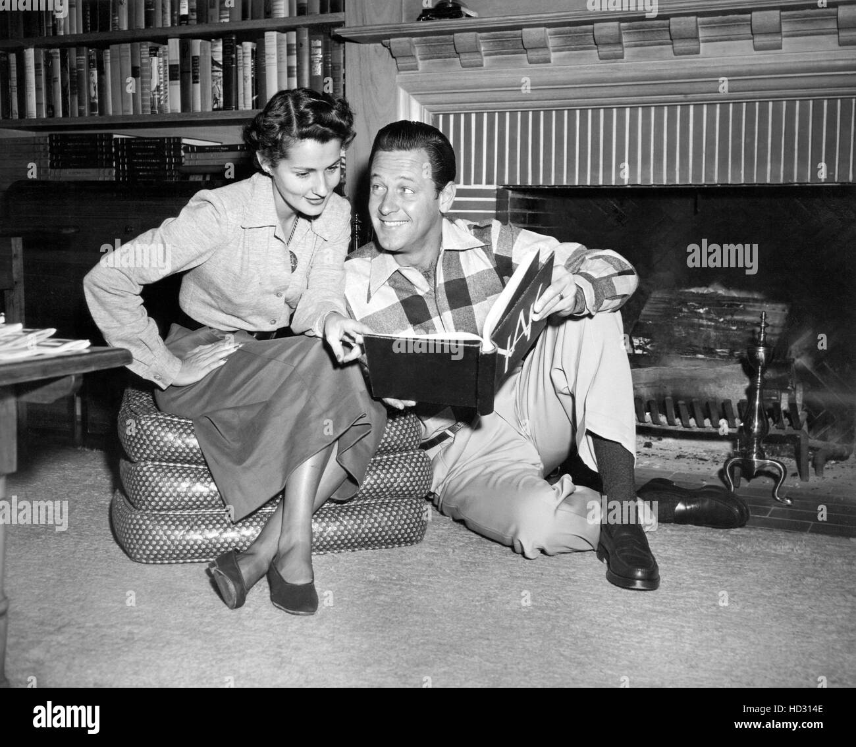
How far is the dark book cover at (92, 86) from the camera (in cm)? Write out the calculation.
Edges: (91, 48), (94, 116)
Actual span ≈ 23.0 cm
Apparent span = √((94 − 91)² + (116 − 48)²) = 68 px
Focal length ≈ 880 px
Depth = focal length × actual span ÷ apparent span = 880 × 23.0 ÷ 68 = 297.6 cm
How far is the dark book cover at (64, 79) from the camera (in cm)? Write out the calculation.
Edges: (64, 48), (66, 117)
Actual span ≈ 23.8 cm
Apparent span = √((66 − 64)² + (117 − 48)²) = 69 px
Depth = focal length × actual span ÷ apparent span = 880 × 23.8 ÷ 69 = 303.5 cm
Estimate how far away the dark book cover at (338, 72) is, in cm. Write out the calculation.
Edges: (336, 40), (338, 96)
Actual span ≈ 17.1 cm
Apparent span = √((338 − 336)² + (96 − 40)²) = 56 px
Depth = focal length × actual span ÷ apparent span = 880 × 17.1 ÷ 56 = 268.7 cm
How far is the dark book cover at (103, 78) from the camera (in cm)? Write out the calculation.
Edges: (102, 49), (105, 115)
Actual span ≈ 22.5 cm
Apparent span = √((105 − 102)² + (115 − 49)²) = 66 px
Depth = focal length × actual span ÷ apparent span = 880 × 22.5 ÷ 66 = 300.0 cm
